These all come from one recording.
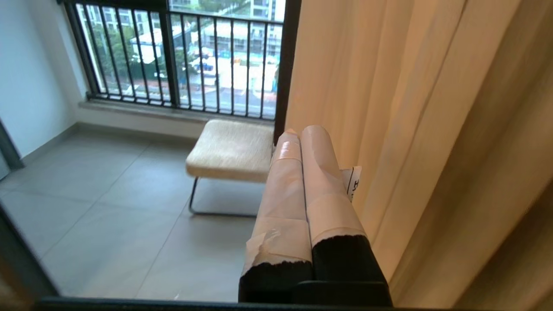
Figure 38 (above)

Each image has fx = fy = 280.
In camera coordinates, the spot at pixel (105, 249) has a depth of 1.6 m.
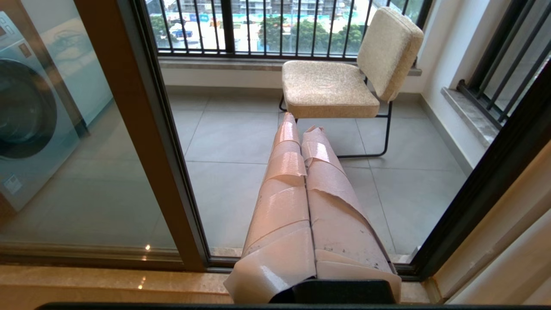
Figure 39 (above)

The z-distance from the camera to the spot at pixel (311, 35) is 2.2 m.
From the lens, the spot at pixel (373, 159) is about 1.8 m away.
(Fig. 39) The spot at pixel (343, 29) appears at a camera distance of 2.1 m.
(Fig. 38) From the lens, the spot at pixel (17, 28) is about 1.9 m away.
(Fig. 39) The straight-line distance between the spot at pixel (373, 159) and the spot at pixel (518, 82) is 0.9 m.
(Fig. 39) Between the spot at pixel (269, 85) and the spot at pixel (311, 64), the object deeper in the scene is the spot at pixel (269, 85).
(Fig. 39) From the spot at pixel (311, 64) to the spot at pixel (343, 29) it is 0.5 m.
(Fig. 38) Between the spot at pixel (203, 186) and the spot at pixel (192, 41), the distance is 1.2 m.
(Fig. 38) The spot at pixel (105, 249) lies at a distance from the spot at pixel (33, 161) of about 1.2 m.
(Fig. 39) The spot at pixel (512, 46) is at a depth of 1.6 m.
